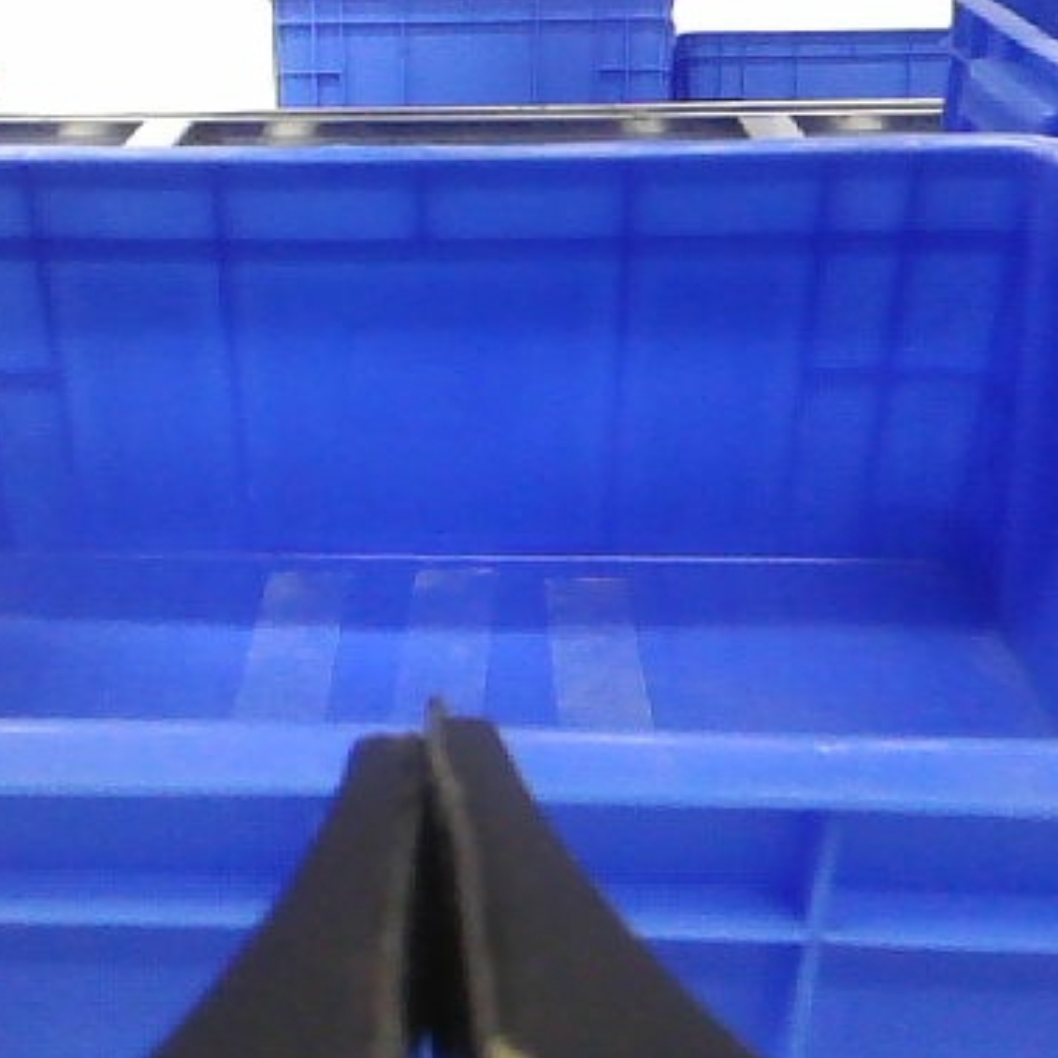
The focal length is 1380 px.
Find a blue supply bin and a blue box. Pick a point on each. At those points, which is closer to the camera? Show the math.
Blue supply bin: pixel (475, 49), depth ≈ 148.0 cm
Blue box: pixel (725, 65), depth ≈ 179.0 cm
Depths: 148.0 < 179.0
Answer: blue supply bin
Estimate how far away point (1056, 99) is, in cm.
58.7
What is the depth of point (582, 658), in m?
0.474
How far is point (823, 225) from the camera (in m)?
0.467
